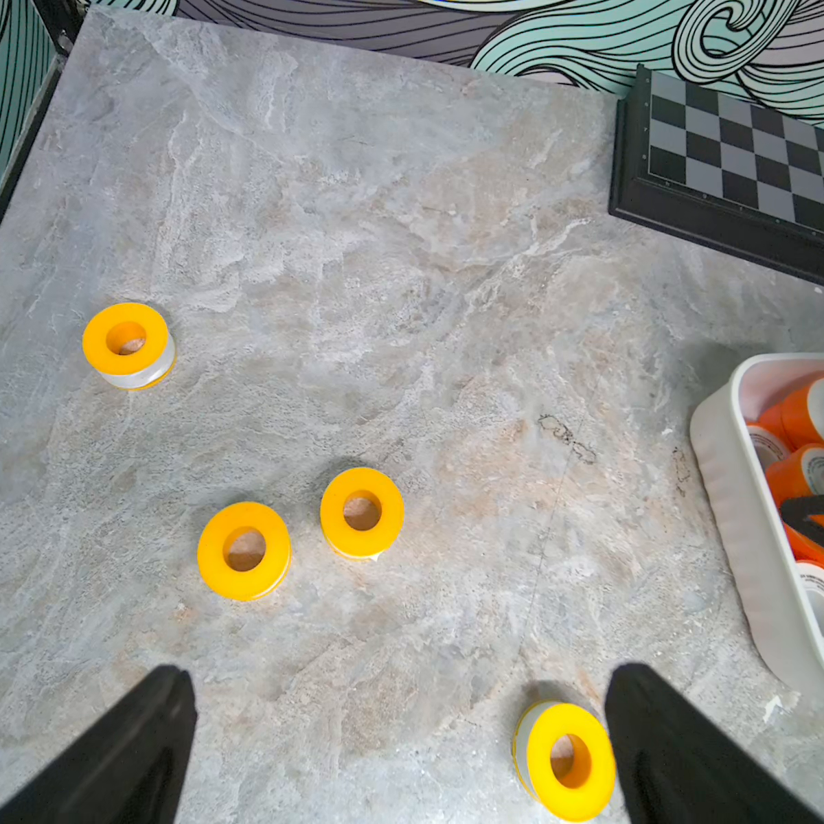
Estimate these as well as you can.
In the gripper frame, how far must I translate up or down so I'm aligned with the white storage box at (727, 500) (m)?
Down: 0.133 metres
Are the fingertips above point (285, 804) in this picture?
Yes
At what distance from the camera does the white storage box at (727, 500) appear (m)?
0.367 metres
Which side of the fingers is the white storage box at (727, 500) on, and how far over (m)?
Right: 0.261 metres
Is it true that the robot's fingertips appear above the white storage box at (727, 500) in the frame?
No
